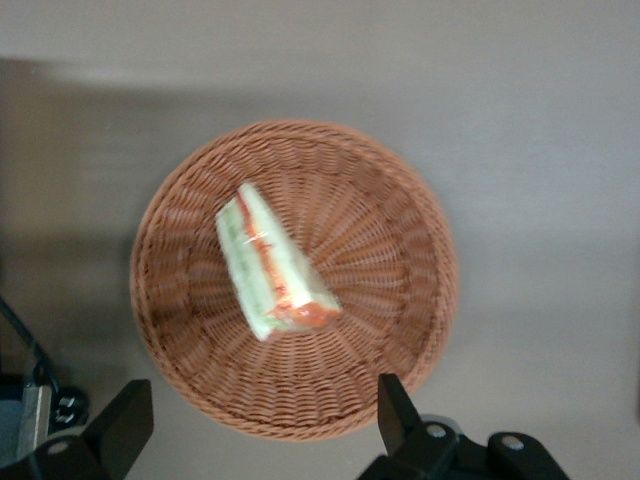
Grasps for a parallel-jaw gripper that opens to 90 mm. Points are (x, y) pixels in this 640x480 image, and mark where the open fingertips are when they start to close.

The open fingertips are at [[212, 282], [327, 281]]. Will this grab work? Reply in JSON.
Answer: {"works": false, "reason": "slips"}

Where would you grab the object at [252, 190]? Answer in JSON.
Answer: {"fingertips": [[222, 311], [318, 251]]}

